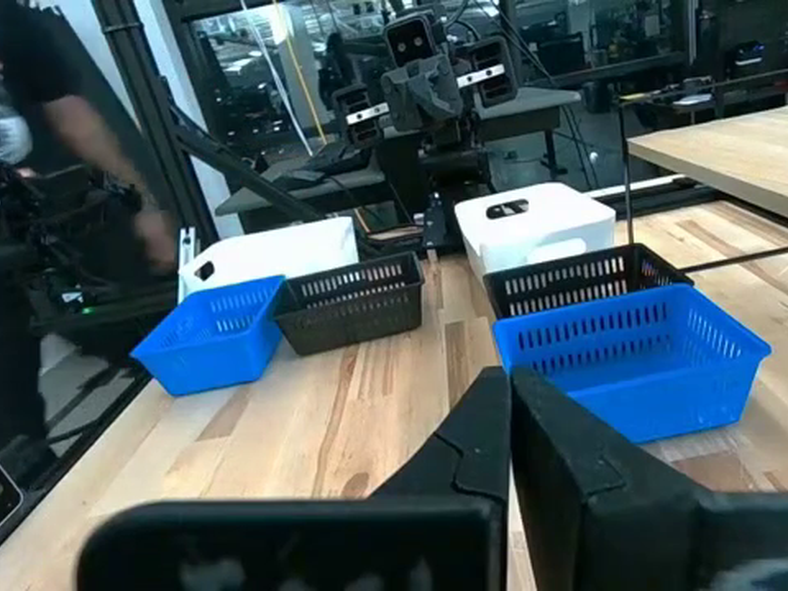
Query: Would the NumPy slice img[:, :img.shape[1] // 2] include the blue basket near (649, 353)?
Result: no
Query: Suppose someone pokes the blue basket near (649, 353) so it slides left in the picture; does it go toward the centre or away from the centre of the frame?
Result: toward the centre
